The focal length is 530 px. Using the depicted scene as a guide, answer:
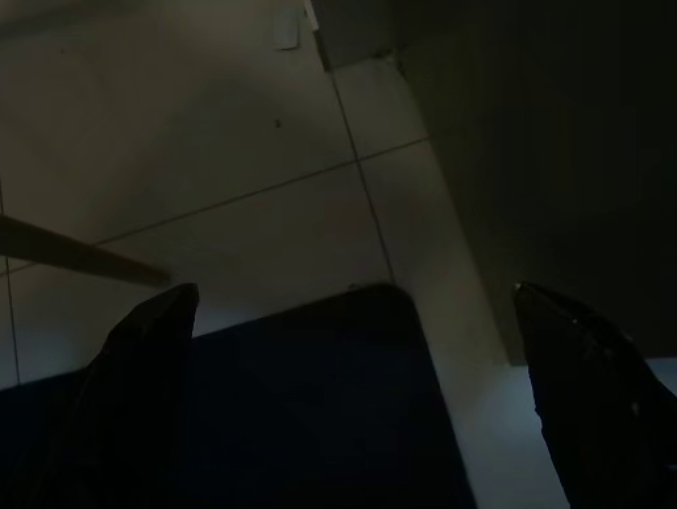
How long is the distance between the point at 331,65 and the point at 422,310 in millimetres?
391

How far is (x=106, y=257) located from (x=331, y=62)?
425 millimetres

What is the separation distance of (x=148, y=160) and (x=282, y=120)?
0.226 m

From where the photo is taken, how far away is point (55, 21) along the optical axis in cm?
89.6

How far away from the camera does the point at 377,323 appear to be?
27.24 inches

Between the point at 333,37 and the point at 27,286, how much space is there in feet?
1.963

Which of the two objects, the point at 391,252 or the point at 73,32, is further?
the point at 73,32

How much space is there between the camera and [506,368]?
66.0 centimetres

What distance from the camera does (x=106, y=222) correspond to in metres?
0.814

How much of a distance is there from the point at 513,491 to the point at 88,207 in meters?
0.727

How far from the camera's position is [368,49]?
770 millimetres

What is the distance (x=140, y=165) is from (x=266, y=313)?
1.075 feet

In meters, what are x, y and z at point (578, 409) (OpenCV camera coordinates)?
(0.039, 0.025, 0.086)

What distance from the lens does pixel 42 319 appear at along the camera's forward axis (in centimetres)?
78.4

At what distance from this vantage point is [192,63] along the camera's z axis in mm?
849

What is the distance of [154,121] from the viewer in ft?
2.750

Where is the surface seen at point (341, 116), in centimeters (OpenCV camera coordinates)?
(0.5, -20.5, 78.2)

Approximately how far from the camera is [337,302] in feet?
2.323

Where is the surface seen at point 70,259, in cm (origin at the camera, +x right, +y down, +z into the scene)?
(-29.3, 0.5, 56.5)

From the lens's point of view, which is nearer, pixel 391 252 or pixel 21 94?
pixel 391 252
